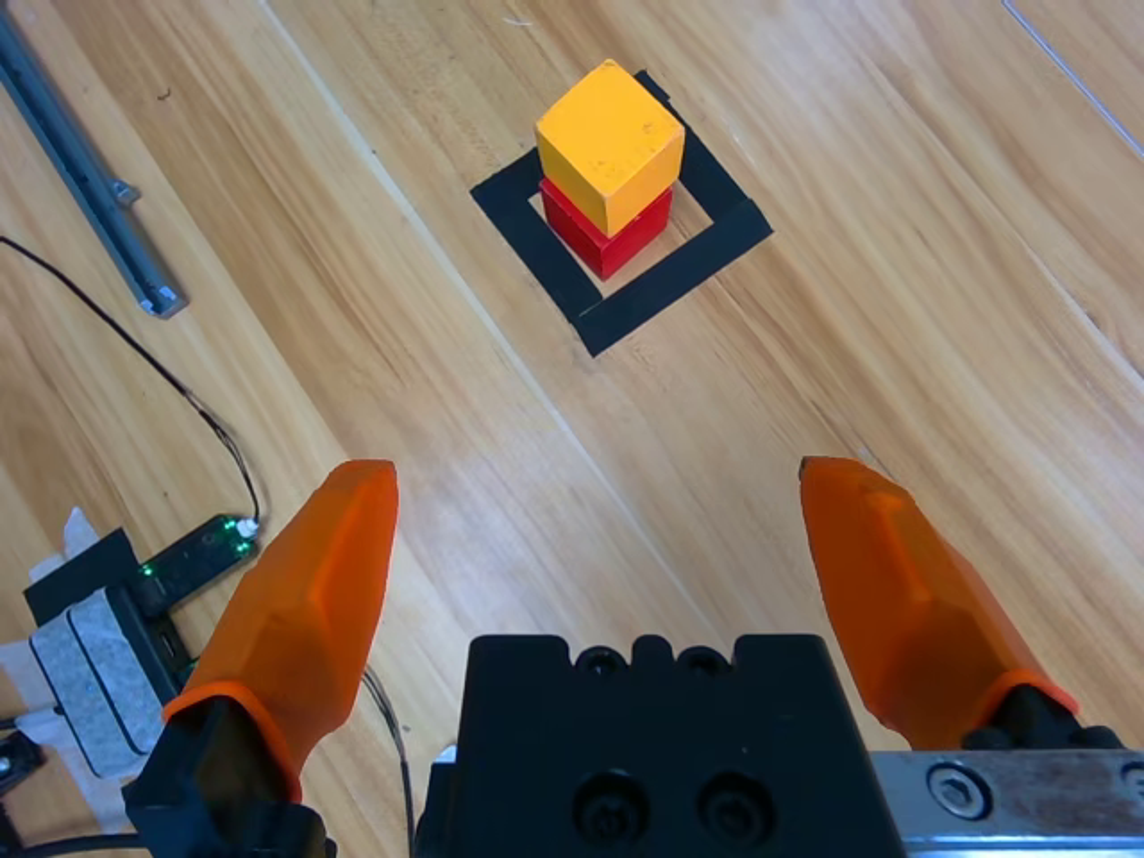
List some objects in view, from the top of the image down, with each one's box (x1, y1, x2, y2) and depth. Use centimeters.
grey metal rail: [0, 0, 188, 318]; 33.3 cm
yellow cube: [536, 61, 685, 236]; 25.0 cm
black square tape outline: [470, 72, 772, 358]; 32.5 cm
red cube: [540, 177, 672, 279]; 29.7 cm
black electronic device: [127, 515, 256, 618]; 31.1 cm
black electronic device: [23, 529, 139, 626]; 32.6 cm

